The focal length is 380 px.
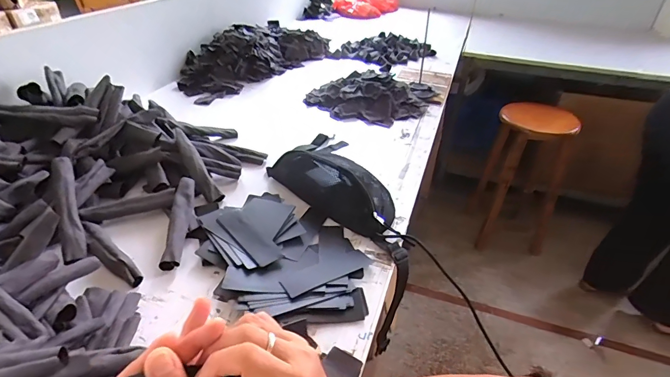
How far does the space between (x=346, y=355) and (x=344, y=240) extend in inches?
9.97

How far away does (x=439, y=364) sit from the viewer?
4.136ft

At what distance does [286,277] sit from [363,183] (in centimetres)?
22.6

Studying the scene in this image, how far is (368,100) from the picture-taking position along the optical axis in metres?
1.114

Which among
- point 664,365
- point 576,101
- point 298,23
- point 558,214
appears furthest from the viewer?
point 298,23

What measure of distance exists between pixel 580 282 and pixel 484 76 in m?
0.933

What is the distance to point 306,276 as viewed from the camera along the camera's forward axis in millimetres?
584

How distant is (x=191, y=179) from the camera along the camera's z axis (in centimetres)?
72.6

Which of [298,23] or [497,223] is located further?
[298,23]

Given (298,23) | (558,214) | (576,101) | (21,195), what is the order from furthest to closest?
(298,23), (558,214), (576,101), (21,195)

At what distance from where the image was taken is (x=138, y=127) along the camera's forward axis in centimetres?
78.7

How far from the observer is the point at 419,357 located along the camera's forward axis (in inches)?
50.39

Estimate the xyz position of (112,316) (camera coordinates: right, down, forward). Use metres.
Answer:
(-0.291, 0.168, 0.500)

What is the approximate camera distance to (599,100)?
151.5 cm

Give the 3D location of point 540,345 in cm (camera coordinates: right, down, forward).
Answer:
(70.9, 54.3, 131.7)

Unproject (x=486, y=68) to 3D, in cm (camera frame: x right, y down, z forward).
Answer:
(62.6, -49.8, 158.1)

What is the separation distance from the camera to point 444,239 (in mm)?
2198

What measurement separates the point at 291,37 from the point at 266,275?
116.8 centimetres

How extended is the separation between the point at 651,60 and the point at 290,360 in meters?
2.804

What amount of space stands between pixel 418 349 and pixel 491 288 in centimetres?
49.4

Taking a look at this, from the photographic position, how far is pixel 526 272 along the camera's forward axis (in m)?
1.625

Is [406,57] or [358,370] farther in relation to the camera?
[406,57]

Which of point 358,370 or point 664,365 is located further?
point 664,365
